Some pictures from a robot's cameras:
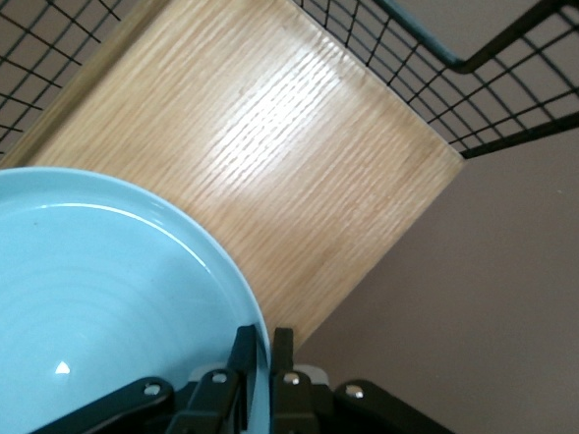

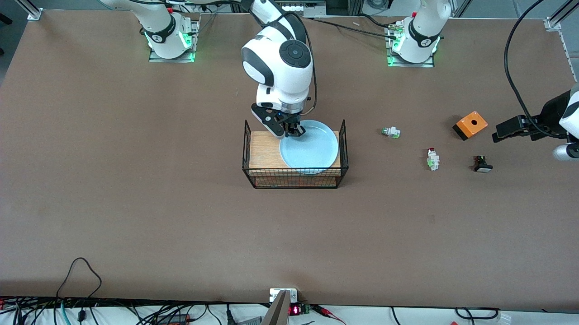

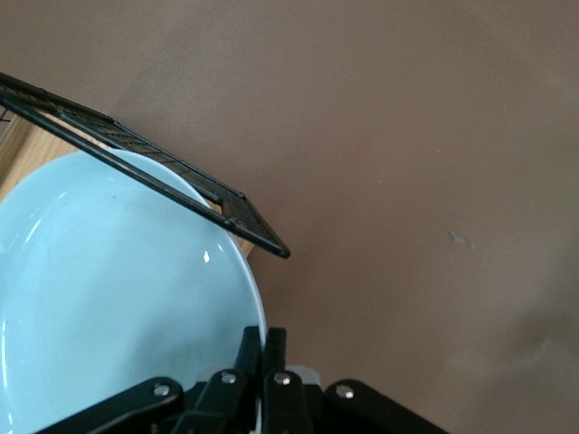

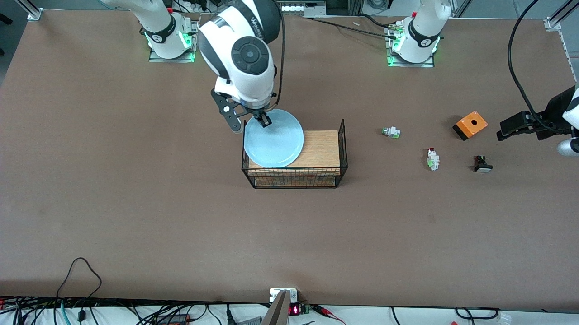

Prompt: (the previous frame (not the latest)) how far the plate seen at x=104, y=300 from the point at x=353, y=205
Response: ~11.6 in

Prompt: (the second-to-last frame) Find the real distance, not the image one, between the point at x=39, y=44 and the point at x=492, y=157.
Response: ~19.1 in

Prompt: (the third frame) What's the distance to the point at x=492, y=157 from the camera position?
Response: ~17.5 in

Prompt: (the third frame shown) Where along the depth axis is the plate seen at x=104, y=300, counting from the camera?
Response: ~7.1 in

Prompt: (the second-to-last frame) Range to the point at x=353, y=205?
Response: ~16.6 in

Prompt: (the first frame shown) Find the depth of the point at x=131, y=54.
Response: ~6.5 in

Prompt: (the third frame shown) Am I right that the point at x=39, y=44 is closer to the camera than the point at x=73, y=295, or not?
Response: No

